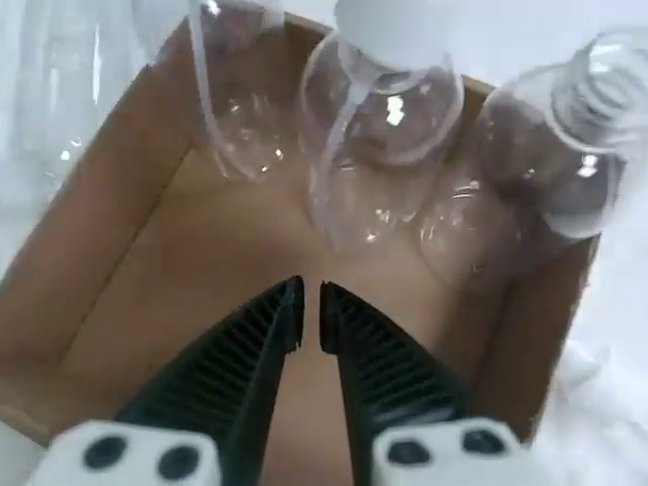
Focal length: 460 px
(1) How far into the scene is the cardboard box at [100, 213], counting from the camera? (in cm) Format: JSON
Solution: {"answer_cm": 21.1}
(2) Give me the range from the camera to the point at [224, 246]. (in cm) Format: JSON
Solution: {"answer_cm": 25.0}
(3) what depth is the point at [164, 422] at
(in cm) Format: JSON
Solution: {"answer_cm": 8.3}
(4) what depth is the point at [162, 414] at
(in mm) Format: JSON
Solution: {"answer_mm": 85}
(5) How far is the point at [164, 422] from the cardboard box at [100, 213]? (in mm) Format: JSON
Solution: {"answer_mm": 155}
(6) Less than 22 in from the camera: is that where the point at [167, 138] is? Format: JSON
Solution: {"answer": true}
